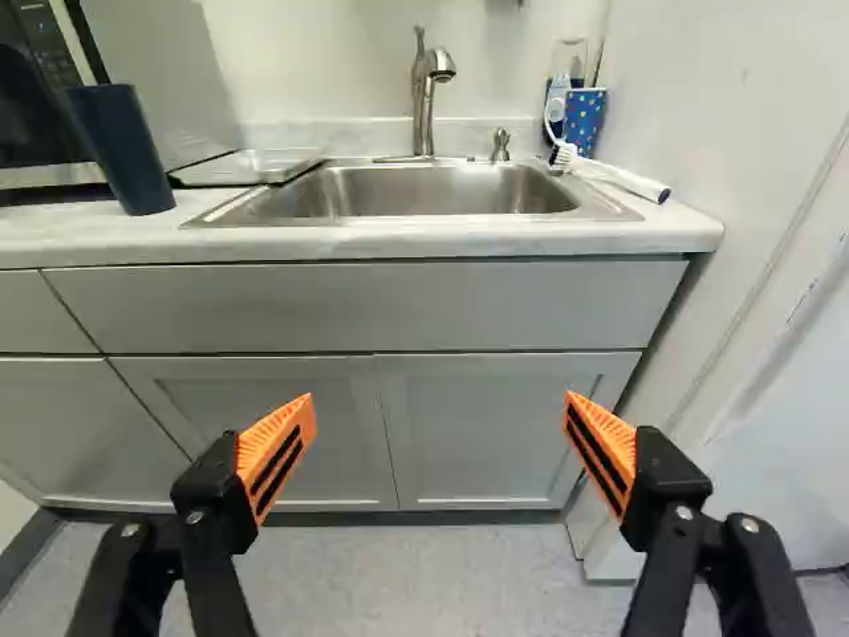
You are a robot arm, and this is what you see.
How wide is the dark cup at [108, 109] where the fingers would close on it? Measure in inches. 3.1 inches
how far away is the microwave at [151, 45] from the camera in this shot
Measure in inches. 21.3 inches
